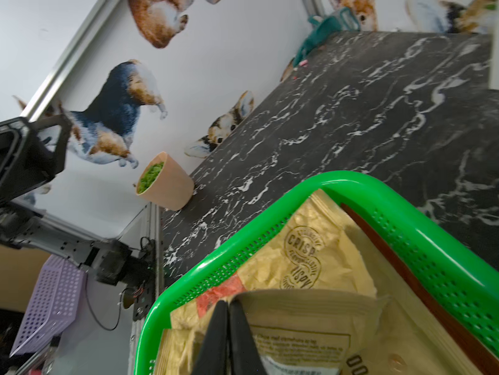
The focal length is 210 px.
Prompt: The basket at (457,285): left or right of the hand? Tell me briefly.
Response: My answer: right.

Prompt: Given the gripper's current pointing direction, how far ahead of the fingertips is the basket at (457,285)? Tell me briefly.
Response: Around 0.046 metres to go.

